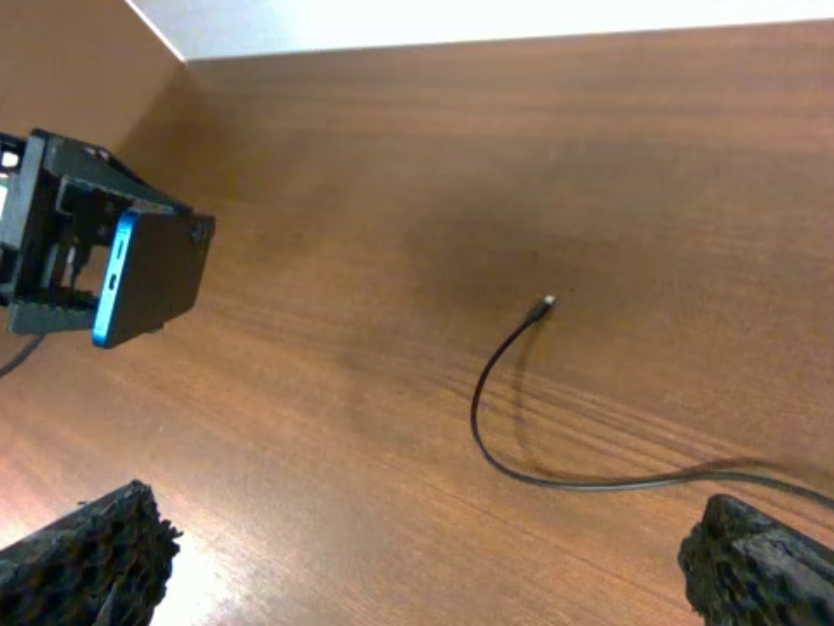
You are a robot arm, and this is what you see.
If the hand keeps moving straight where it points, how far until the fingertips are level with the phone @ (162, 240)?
Ignoring sideways offset, the phone @ (162, 240) is ahead of the fingertips along the tool axis by 0.233 m.
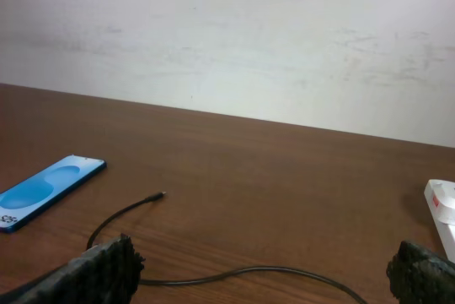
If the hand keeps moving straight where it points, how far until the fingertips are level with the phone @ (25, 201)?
Ignoring sideways offset, the phone @ (25, 201) is ahead of the fingertips along the tool axis by 0.218 m.
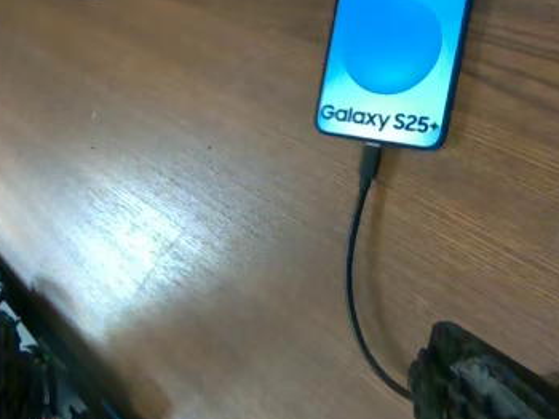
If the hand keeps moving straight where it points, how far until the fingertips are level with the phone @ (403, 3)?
Ignoring sideways offset, the phone @ (403, 3) is ahead of the fingertips along the tool axis by 0.232 m.
